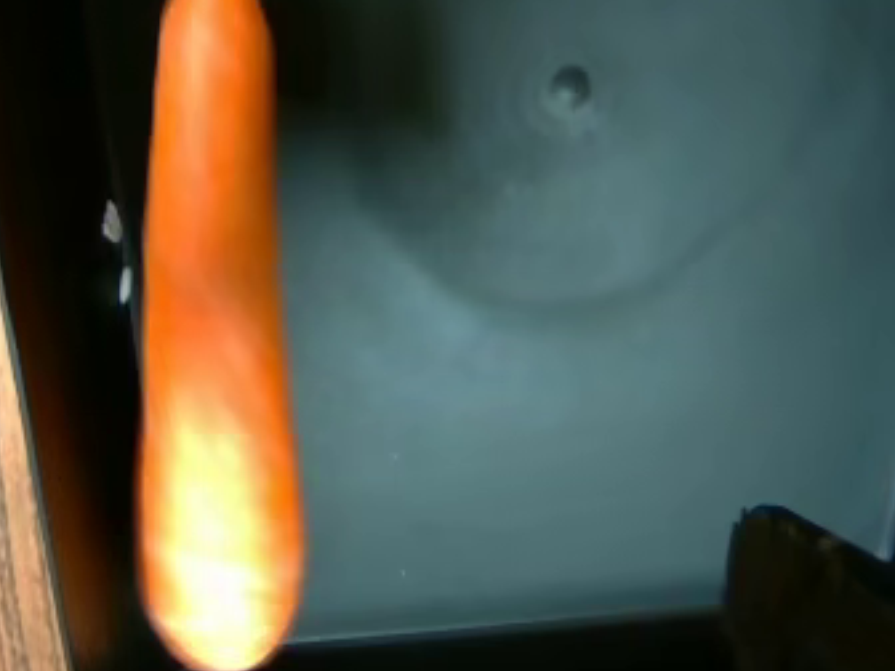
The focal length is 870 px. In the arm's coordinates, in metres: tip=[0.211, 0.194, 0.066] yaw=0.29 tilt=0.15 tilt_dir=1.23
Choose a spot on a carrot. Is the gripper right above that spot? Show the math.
Carrot: pixel (217, 483)
Going straight down, the gripper lands at: (290, 344)
Offset right in the image ≈ -0.012 m
Offset up in the image ≈ -0.023 m
Image right, in the arm's axes = (cos(yaw), sin(yaw)) = (cos(0.29), sin(0.29)) = (0.958, 0.286)
Image up, in the arm's axes = (-sin(yaw), cos(yaw)) = (-0.286, 0.958)
Move = offset right * image right + offset up * image up = -0.012 * (0.958, 0.286) + (-0.023) * (-0.286, 0.958) = (-0.005, -0.025) m
New position = tip + move = (0.211, 0.194) + (-0.005, -0.025) = (0.206, 0.169) m
Distance to move = sqrt((-0.005)^2 + (-0.025)^2) = 0.025 m
Lined up (within 0.02 m)? 0.025 >= 0.02, so no
